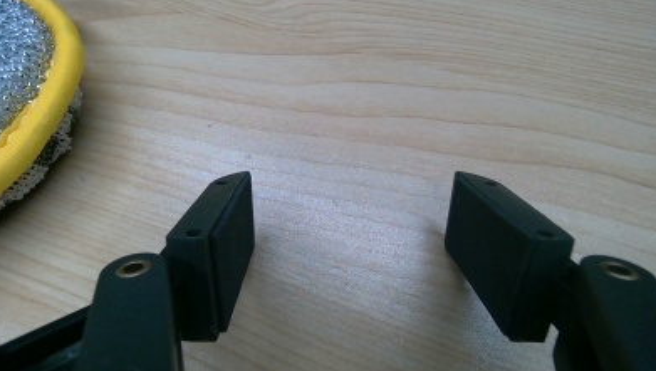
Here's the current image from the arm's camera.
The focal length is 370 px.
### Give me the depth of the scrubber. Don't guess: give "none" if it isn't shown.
10.0 cm

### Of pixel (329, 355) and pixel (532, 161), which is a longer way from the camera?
pixel (532, 161)

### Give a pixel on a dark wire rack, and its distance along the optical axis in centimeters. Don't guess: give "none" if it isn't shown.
none

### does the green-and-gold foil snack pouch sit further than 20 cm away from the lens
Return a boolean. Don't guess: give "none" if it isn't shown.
none

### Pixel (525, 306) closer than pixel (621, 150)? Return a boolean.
true

